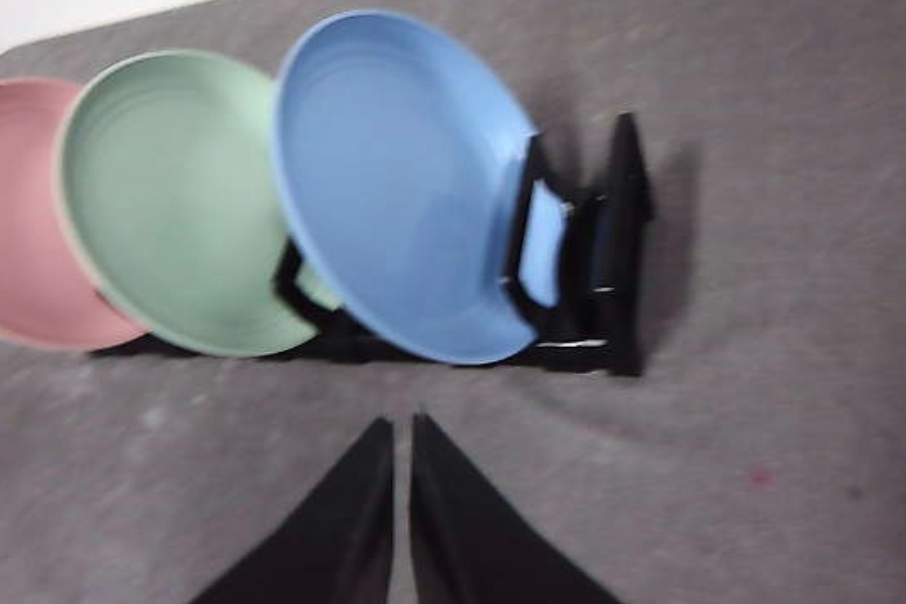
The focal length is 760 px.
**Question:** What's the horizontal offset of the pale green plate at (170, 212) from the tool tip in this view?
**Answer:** Left 14.3 cm.

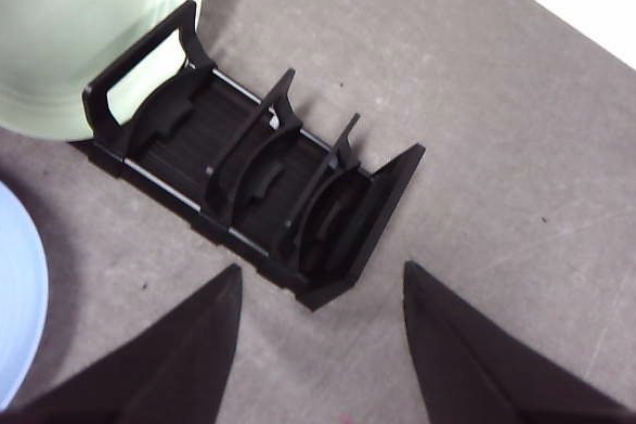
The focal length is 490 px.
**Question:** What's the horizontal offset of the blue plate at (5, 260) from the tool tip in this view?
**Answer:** Left 18.4 cm.

